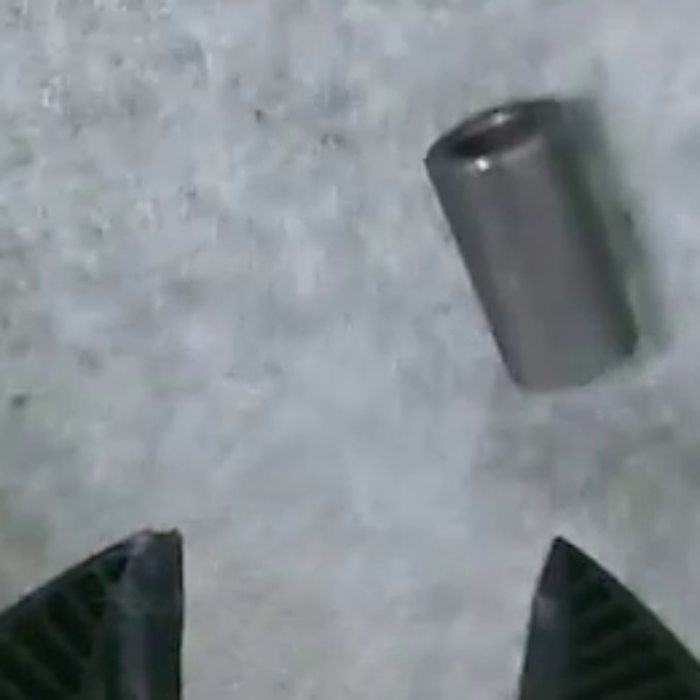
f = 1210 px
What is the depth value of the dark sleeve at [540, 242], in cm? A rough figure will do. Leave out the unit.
15
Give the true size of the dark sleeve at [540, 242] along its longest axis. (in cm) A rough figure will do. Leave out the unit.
4
